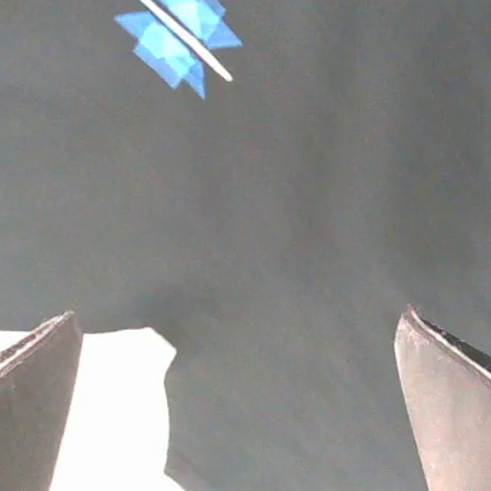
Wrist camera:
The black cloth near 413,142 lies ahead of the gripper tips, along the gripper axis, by 13cm.
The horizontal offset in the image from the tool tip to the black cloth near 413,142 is 8cm right.
